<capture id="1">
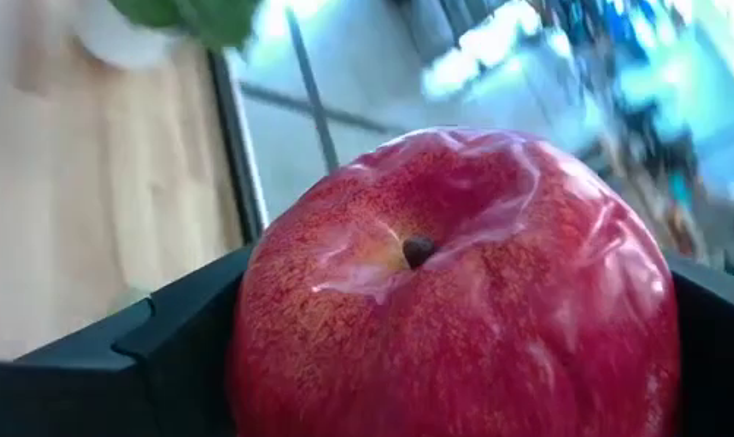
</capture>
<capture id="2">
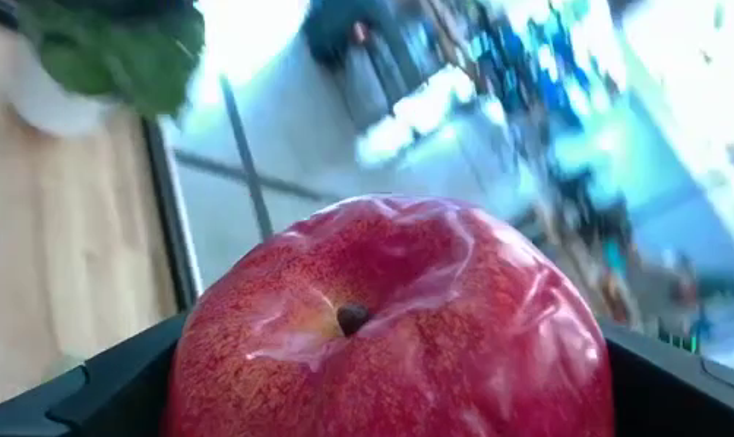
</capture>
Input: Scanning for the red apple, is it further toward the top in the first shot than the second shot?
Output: yes
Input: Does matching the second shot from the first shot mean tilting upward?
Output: yes
